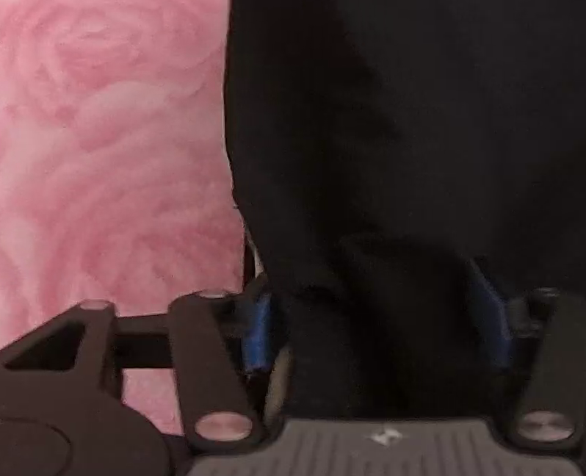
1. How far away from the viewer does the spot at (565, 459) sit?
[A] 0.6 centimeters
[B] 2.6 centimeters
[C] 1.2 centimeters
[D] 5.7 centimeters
D
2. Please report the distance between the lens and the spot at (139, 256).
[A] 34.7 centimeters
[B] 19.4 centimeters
B
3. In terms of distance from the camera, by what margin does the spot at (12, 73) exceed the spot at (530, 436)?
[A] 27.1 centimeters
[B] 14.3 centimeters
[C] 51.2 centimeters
B
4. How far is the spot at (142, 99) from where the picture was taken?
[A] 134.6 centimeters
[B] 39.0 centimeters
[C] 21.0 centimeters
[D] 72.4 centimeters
C
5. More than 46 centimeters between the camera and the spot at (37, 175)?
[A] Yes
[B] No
B
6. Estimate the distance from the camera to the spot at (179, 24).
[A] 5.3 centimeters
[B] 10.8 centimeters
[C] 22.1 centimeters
C
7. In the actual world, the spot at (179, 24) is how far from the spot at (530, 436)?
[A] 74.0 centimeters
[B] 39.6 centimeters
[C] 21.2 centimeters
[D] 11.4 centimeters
C
